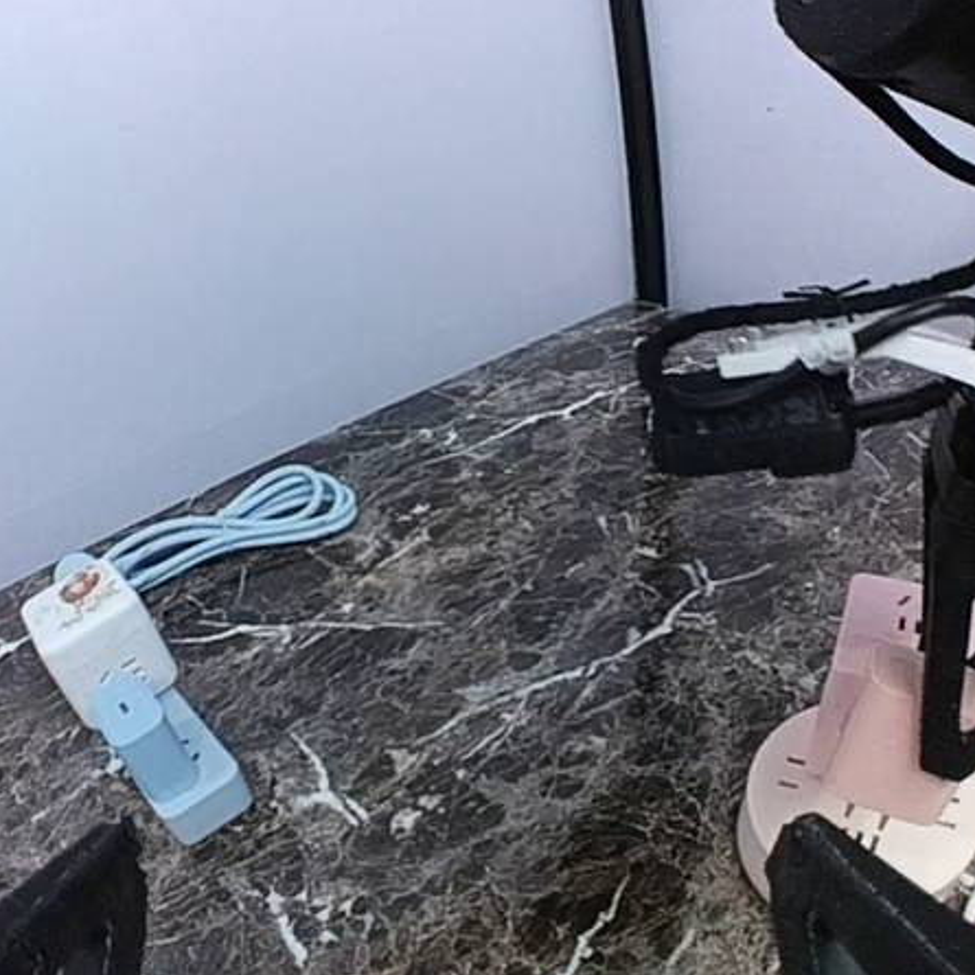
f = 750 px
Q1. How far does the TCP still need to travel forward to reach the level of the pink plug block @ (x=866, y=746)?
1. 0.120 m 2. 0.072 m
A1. 2. 0.072 m

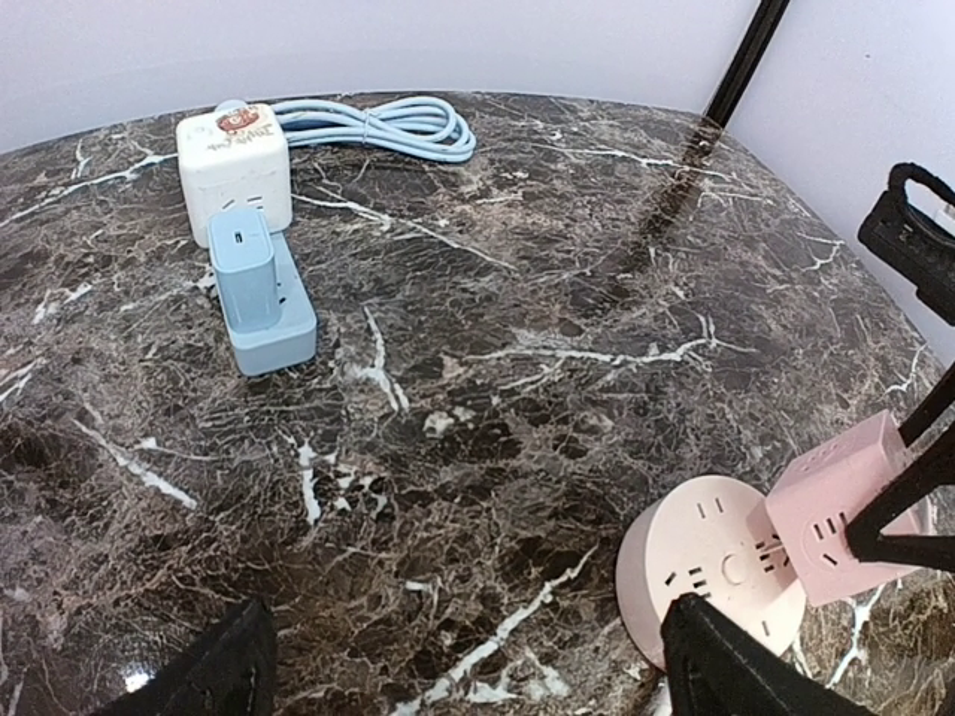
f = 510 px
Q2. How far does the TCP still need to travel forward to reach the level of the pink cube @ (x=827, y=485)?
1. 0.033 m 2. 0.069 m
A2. 2. 0.069 m

